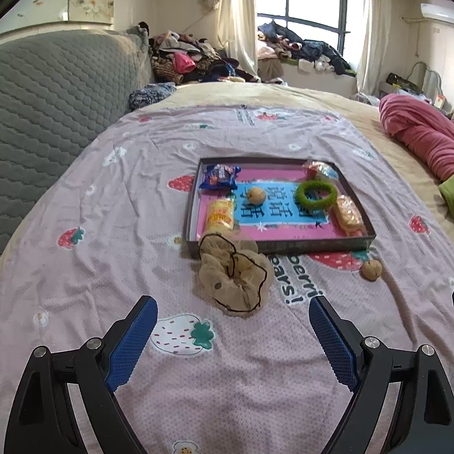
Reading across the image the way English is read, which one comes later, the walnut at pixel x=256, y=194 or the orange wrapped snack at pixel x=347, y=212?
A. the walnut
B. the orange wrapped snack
B
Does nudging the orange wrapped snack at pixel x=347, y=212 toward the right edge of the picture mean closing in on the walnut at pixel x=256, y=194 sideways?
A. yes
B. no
B
